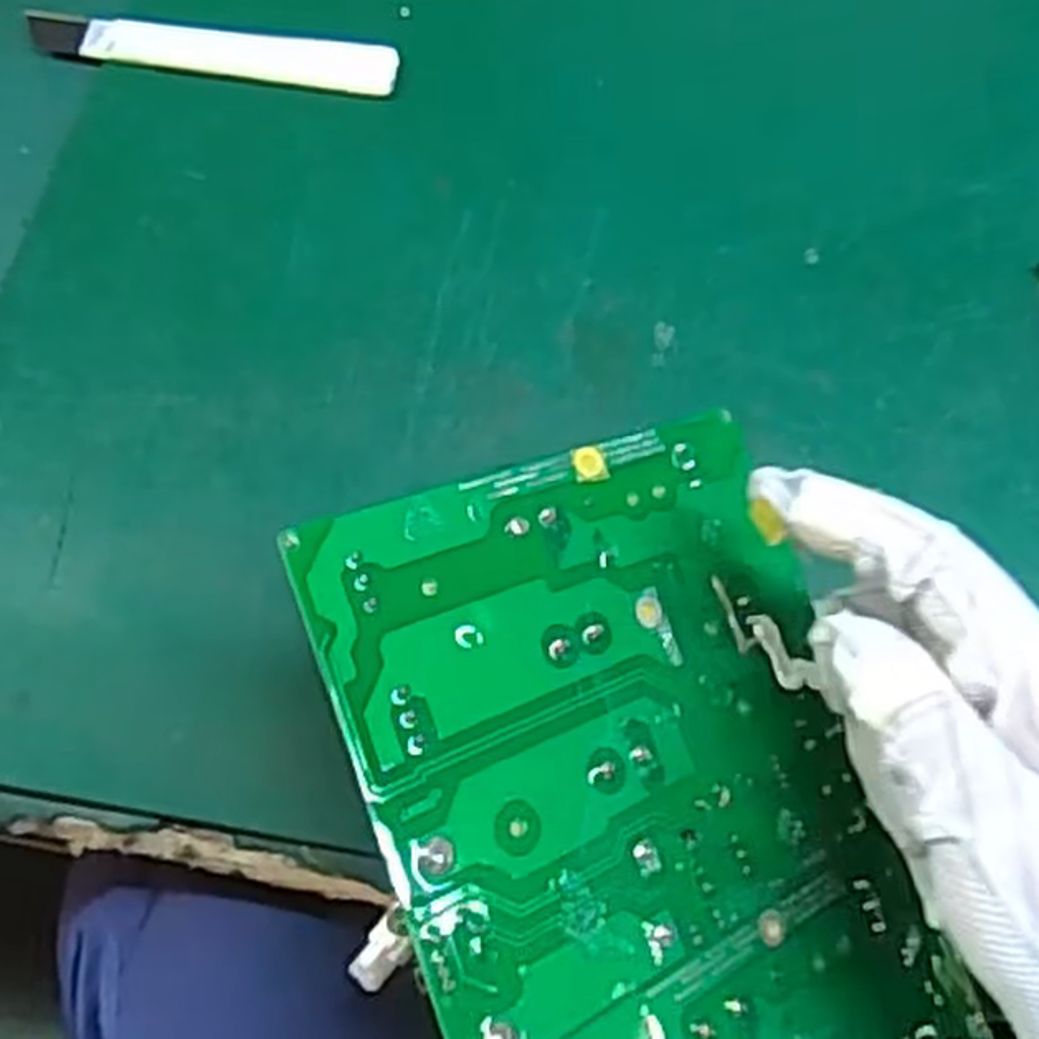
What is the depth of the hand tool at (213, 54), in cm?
45.1
